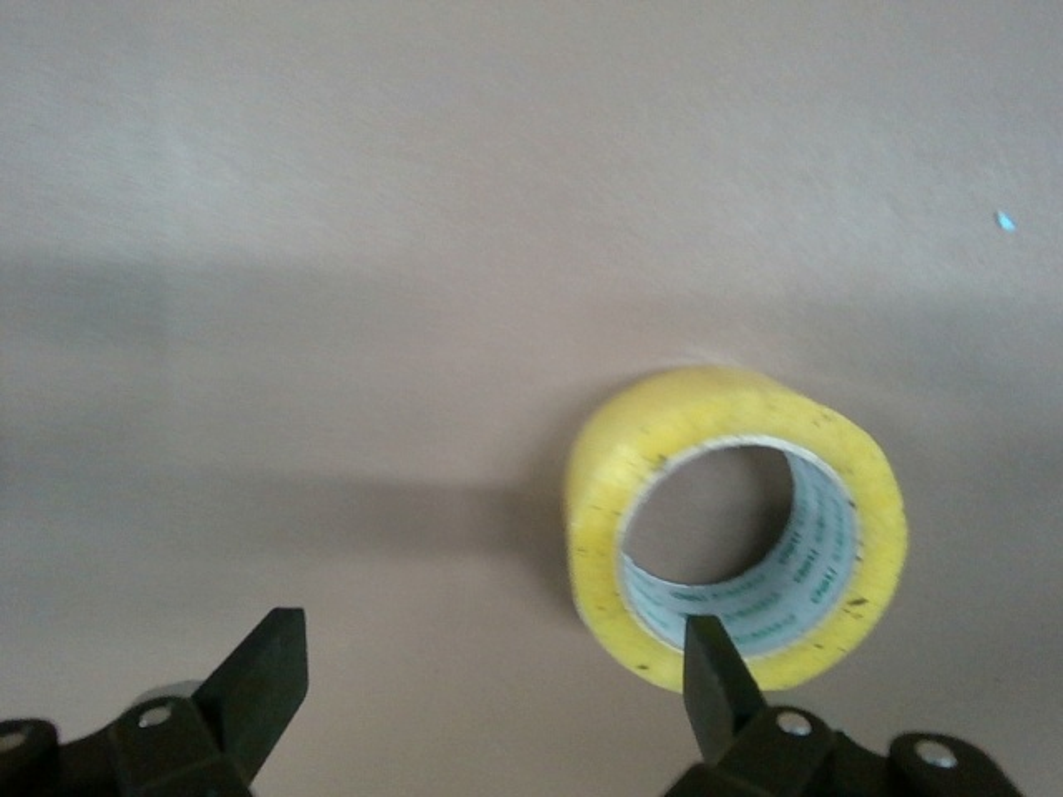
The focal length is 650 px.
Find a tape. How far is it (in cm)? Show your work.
Pixel: (803, 606)
Opposite edges: (568, 528), (906, 528)
Span in pixels = 906 - 568 = 338 px
Physical span ≈ 11.0 cm
Distance from the camera = focal length × physical span / span in pixels = 650 × 11.0 / 338 = 21.2 cm
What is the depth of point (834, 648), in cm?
21.5
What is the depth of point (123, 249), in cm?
23.1
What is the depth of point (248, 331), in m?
0.238
